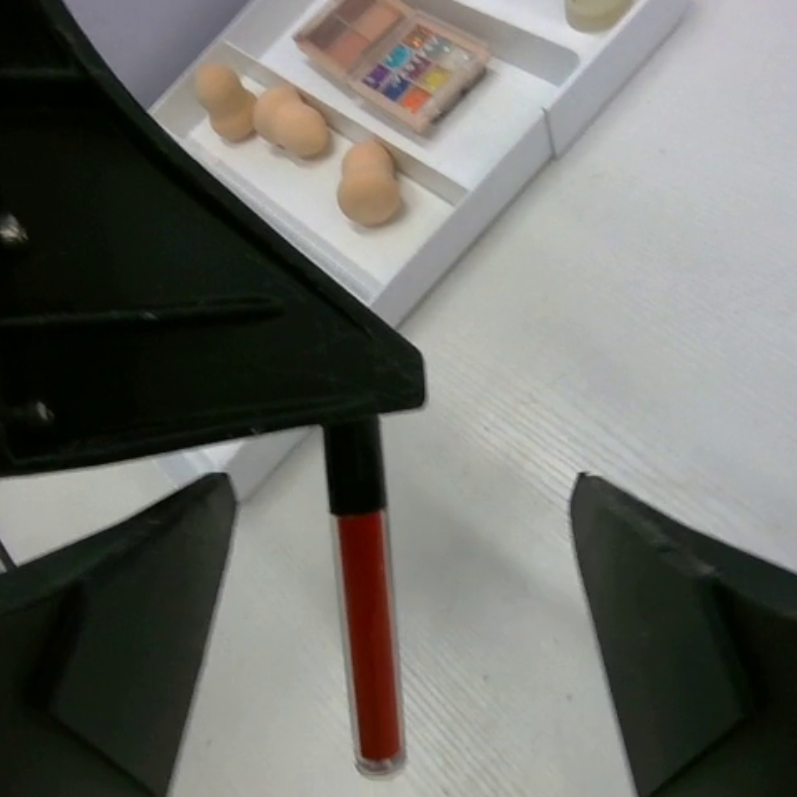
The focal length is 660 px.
Right now, the eyeshadow palette @ [401, 59] is 0.376 meters from the gripper tips.
